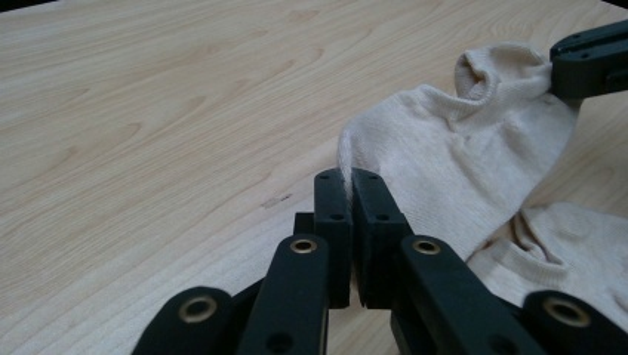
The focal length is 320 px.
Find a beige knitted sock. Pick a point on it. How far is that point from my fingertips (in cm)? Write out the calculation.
Where the fingertips would meet: pixel (343, 196), depth ≈ 11.2 cm
Beige knitted sock: pixel (462, 151), depth ≈ 14.6 cm
Forward = object depth − fingertip depth = 14.6 − 11.2 = 3.4 cm
Right of the fingertips ≈ 5.8 cm
Down from the fingertips ≈ -1.8 cm
Total distance = √(forward² + right² + down²) = √(3.4² + 5.8² + (-1.8)²) = 7.0 cm
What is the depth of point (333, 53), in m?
0.288
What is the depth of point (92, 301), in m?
0.150
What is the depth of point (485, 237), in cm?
13.5
